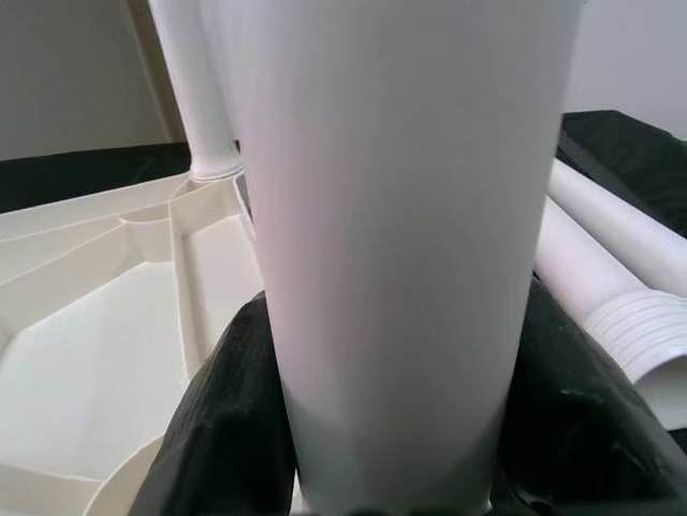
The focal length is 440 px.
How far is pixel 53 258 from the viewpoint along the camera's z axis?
0.281 meters

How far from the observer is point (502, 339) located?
0.182 ft

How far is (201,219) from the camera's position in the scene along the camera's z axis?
0.314 meters

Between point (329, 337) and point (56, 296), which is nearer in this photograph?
point (329, 337)

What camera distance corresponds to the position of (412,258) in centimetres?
5.0

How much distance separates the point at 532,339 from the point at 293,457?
0.040m

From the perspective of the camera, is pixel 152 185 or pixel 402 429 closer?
pixel 402 429

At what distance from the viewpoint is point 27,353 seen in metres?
0.244

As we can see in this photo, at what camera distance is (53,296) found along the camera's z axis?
10.75 inches

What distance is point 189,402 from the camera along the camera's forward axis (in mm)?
60

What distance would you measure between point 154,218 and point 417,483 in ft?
0.927

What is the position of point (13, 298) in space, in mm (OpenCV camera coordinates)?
(-205, 28, 268)

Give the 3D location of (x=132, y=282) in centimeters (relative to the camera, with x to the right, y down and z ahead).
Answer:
(-14.1, 1.9, 28.9)

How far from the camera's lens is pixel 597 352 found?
60 millimetres

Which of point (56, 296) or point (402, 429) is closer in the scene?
point (402, 429)

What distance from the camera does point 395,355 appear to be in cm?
5.3

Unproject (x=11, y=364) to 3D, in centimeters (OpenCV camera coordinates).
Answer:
(-18.2, 6.1, 23.7)

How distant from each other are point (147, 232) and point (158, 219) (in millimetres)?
11

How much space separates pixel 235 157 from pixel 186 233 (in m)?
0.065

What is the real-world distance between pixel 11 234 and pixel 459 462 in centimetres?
31.2

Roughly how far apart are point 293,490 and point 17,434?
7.59 inches
